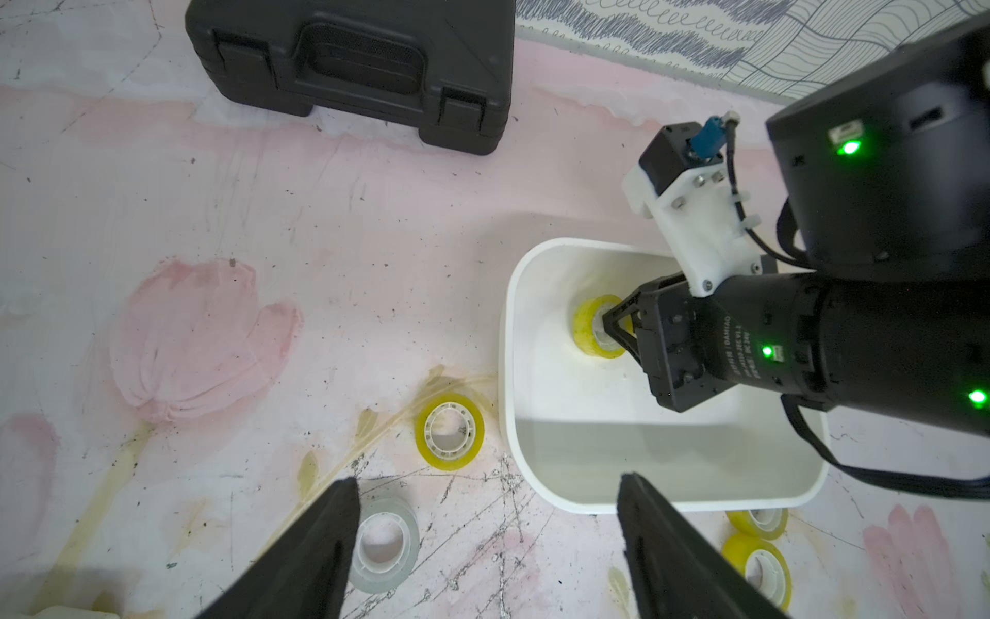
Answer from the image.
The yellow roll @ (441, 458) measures 1.9in across.
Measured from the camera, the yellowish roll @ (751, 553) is 10.4in away.
